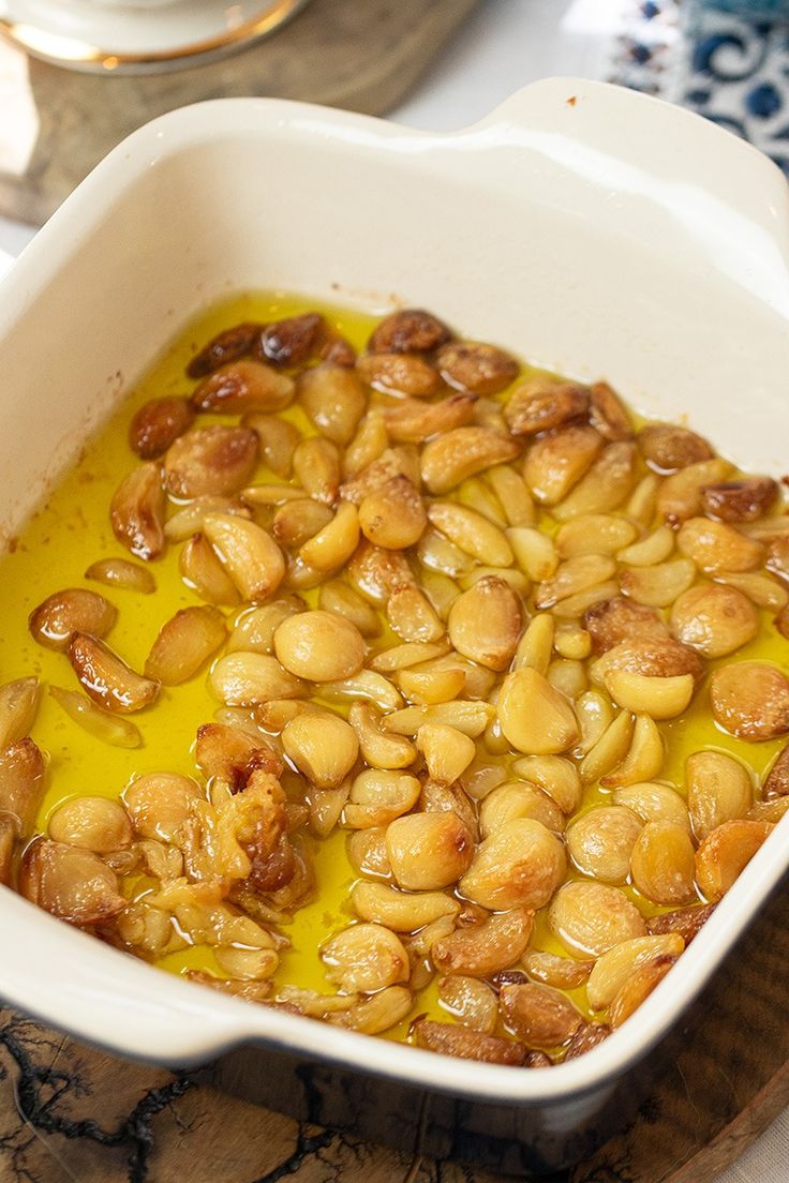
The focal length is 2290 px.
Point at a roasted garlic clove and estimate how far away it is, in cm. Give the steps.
Position in the image: (70, 884)
Opposite edges: (23, 856), (120, 911)
Size in pixels = √((120 − 23)² + (911 − 856)²) = 112 px
Physical size ≈ 2.5 cm
Depth = focal length × physical size / size in pixels = 2290 × 2.5 / 112 = 51.1 cm
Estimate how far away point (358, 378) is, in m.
0.62
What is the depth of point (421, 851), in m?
0.51
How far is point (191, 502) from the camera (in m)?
0.60
